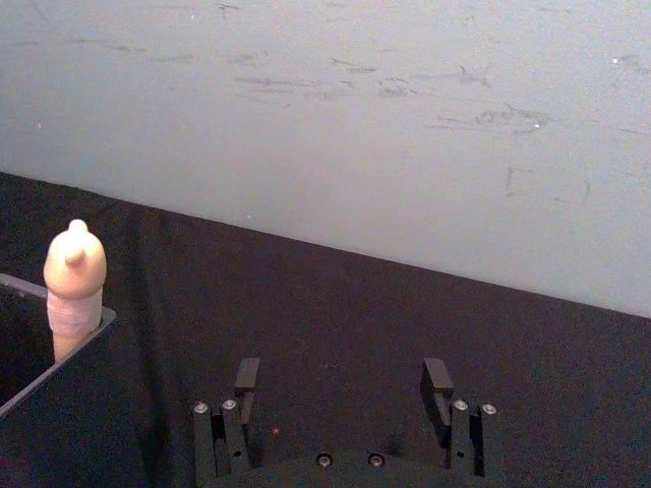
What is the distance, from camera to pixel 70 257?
11.8cm

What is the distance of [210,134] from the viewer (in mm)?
422

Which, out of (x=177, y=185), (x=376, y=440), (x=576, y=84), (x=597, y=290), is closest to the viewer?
(x=376, y=440)

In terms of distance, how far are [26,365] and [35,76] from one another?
422 millimetres

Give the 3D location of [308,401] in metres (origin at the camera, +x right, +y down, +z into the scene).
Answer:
(-0.010, 0.104, 0.266)

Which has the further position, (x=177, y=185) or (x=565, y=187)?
(x=177, y=185)

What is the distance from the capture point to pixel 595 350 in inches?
12.70

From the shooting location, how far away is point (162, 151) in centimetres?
45.2

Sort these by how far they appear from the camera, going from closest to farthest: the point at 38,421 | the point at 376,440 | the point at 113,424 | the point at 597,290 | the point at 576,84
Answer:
1. the point at 38,421
2. the point at 113,424
3. the point at 376,440
4. the point at 576,84
5. the point at 597,290

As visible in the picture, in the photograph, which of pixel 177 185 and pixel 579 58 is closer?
pixel 579 58

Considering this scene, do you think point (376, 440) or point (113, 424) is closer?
point (113, 424)

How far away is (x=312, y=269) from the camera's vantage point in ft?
1.283

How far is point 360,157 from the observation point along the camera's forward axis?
0.381 metres

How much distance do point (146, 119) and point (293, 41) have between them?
0.635 feet

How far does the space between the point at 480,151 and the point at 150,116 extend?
342 mm

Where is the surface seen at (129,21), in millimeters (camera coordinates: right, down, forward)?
(-190, -219, 390)

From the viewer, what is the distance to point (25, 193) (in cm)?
49.2

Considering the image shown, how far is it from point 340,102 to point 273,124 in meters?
0.073

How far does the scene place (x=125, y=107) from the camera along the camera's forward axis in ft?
1.439

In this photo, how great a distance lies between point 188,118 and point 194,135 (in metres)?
0.018

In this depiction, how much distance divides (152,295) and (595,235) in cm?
39.1

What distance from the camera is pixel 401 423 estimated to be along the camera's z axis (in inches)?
10.12

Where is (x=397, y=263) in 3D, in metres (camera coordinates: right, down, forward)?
(0.075, 0.020, 0.408)
